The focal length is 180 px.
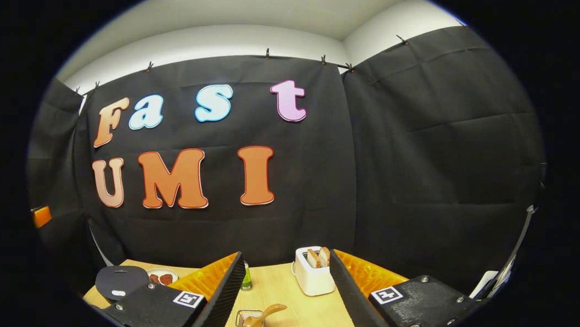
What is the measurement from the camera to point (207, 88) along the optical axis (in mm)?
776

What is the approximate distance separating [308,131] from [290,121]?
113 mm

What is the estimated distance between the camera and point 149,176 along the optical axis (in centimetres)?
65.1

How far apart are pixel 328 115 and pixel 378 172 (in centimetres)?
45.0

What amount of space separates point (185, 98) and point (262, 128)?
46.3cm

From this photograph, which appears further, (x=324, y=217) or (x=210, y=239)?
(x=324, y=217)

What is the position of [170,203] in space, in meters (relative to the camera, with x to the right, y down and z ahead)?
(-0.572, 0.206, 0.680)

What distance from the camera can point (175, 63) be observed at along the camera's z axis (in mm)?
727

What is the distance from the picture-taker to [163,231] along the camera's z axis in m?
0.654

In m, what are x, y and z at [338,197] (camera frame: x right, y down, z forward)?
(0.265, 0.207, 0.913)

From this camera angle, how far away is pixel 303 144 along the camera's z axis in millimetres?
902

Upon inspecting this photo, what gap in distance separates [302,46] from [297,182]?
1103 millimetres

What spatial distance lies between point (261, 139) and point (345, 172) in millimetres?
493

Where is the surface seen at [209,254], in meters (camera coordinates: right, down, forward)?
(-0.414, 0.524, 0.718)

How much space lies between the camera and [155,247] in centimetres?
62.5

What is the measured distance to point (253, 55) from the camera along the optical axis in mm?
871

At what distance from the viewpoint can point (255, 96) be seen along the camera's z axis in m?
0.853

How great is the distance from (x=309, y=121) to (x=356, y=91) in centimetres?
41.5

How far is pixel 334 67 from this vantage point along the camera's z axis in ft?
3.403

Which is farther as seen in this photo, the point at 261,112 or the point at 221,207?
the point at 261,112
